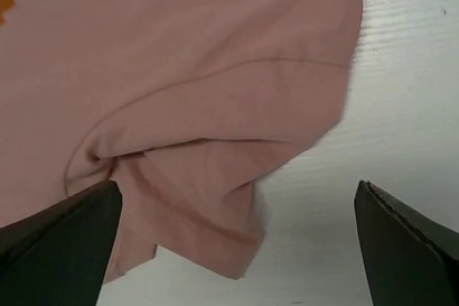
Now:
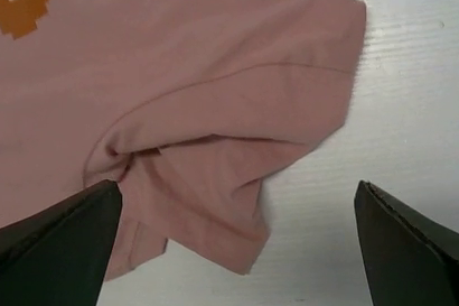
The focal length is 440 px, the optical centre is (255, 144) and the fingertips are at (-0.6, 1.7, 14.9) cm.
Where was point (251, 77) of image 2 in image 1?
[240, 75]
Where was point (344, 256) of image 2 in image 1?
[340, 256]
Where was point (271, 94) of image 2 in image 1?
[262, 92]
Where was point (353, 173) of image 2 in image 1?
[349, 171]
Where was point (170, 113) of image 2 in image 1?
[155, 116]
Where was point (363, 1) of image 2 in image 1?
out of view
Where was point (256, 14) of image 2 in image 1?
[244, 4]
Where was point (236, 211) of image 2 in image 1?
[228, 215]
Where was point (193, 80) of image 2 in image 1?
[178, 78]
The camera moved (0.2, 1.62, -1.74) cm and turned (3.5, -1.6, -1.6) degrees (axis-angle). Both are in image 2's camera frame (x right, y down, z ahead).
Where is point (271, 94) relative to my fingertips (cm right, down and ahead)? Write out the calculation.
In image 1: (262, 92)
Lens distortion: small
Without the rotation = (262, 92) rotated by (-3.5, 1.6, 1.6) degrees = (275, 119)
Shift in y = 119 - 94 = 25 px
Pixels from centre = 119 - 144 = -25 px
Depth = (focal length × move down - pixels from centre × move ahead) / shift = (440 × 1.62 - (-25) × (-1.74)) / 25 = (712.8 - 43.5) / 25 = 669.3 / 25 = 26.8 cm
Right of the camera = (x - centre x) × depth / focal length = (271 - 255) × 26.8 / 440 = 1.0 cm
Down from the camera = (y - centre y) × depth / focal length = (94 - 144) × 26.8 / 440 = -3.0 cm
From the fingertips = (right, down, depth) - fingertips = (1.0, -3.0, 26.8) - (-0.6, 1.7, 14.9) = (1.6, -4.7, 11.9) cm
Between the fingers? no
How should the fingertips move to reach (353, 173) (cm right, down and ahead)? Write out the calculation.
In image 1: (349, 171)
Lens distortion: small
Without the rotation = (349, 171) rotated by (-3.5, 1.6, 1.6) degrees = (361, 201)
Shift in y = 201 - 173 = 28 px
Pixels from centre = 201 - 144 = 57 px
Depth = (focal length × move down - pixels from centre × move ahead) / shift = (440 × 1.62 - 57 × (-1.74)) / 28 = (712.8 - (-99.18)) / 28 = 811.98 / 28 = 29.0 cm
Right of the camera = (x - centre x) × depth / focal length = (353 - 255) × 29.0 / 440 = 6.5 cm
Down from the camera = (y - centre y) × depth / focal length = (173 - 144) × 29.0 / 440 = 1.9 cm
From the fingertips = (right, down, depth) - fingertips = (6.5, 1.9, 29.0) - (-0.6, 1.7, 14.9) = (7.1, 0.2, 14.1) cm
Between the fingers? no
